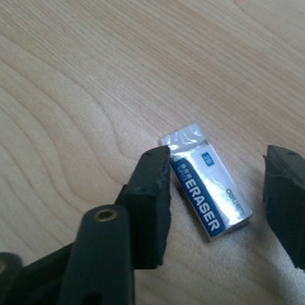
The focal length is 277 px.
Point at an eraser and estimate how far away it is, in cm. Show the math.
Position in the image: (206, 182)
Opposite edges: (178, 129), (232, 229)
Span in pixels = sqrt((232 - 178)^2 + (229 - 129)^2) = 114 px
True span: about 4.5 cm
Depth = focal length * true span / span in pixels = 277 * 4.5 / 114 = 10.9 cm
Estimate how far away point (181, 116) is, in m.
0.127
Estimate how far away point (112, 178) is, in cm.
11.5
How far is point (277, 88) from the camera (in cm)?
13.4
